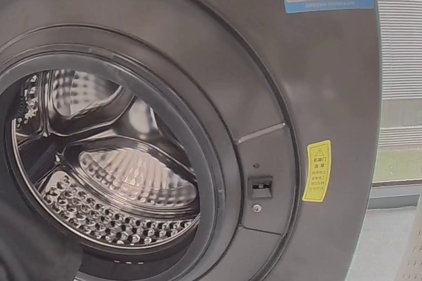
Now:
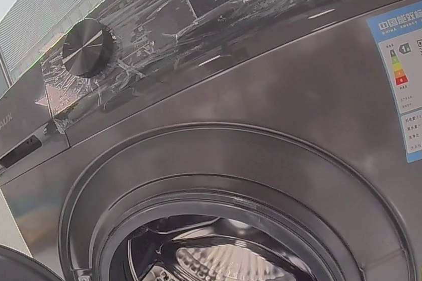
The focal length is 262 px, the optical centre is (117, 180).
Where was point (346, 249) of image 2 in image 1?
[218, 115]
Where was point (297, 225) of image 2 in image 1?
[160, 80]
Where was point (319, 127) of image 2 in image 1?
out of view
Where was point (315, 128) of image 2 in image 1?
out of view
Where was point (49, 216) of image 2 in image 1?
out of view
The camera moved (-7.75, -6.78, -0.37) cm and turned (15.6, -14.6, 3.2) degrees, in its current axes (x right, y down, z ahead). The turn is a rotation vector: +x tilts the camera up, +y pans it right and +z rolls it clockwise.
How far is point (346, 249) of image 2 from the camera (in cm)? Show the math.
Match in image 1: (218, 115)
Lens distortion: too large to triangulate
Estimated depth ≈ 18.6 cm
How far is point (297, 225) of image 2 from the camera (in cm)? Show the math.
Match in image 1: (160, 80)
Lens distortion: too large to triangulate
Estimated depth ≈ 20.3 cm
